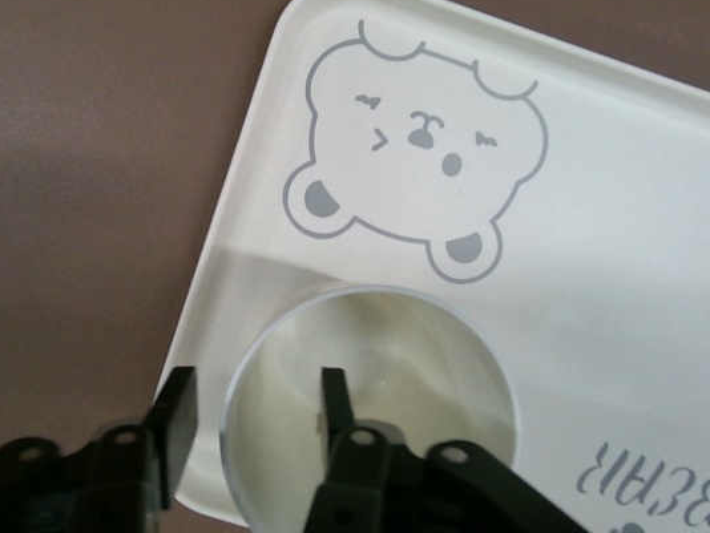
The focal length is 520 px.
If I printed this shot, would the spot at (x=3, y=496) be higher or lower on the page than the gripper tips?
lower
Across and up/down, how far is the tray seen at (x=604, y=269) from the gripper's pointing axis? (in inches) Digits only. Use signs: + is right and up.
(5.6, 1.4)
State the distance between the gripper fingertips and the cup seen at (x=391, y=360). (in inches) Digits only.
2.5
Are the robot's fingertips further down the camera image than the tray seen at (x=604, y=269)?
yes
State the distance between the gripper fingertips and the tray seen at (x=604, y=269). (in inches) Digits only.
6.2
